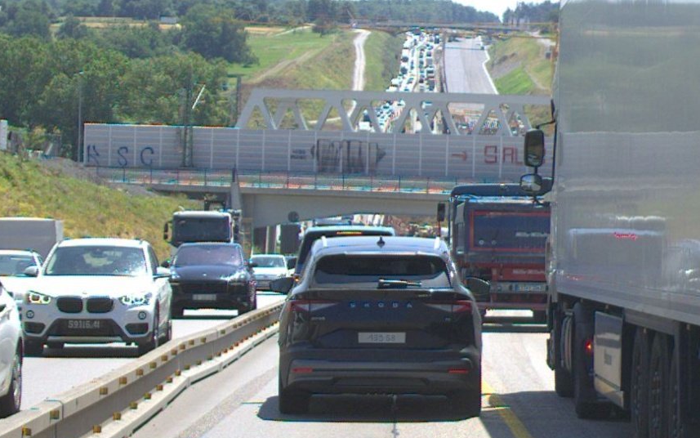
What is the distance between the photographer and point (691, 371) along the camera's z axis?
709 inches

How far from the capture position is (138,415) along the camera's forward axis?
21210 millimetres

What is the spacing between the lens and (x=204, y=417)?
24.3 metres

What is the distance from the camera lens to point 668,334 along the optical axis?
63.8 feet

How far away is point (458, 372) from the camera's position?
23.9 m

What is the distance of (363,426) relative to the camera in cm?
2333

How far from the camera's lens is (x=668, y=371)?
1940cm

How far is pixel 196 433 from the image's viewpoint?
22.2 meters
